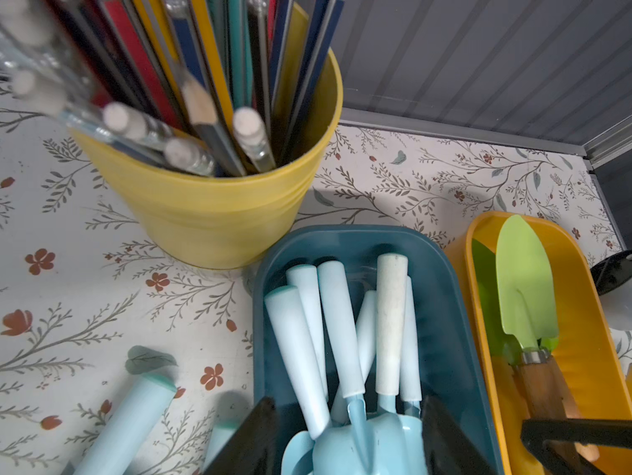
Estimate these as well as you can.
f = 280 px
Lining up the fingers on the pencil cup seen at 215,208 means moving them 5.1 cm left and 5.2 cm up.
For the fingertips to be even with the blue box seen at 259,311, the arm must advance 7.8 cm.
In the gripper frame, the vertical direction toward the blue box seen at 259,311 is down.
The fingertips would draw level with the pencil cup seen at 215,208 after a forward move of 4.3 cm.
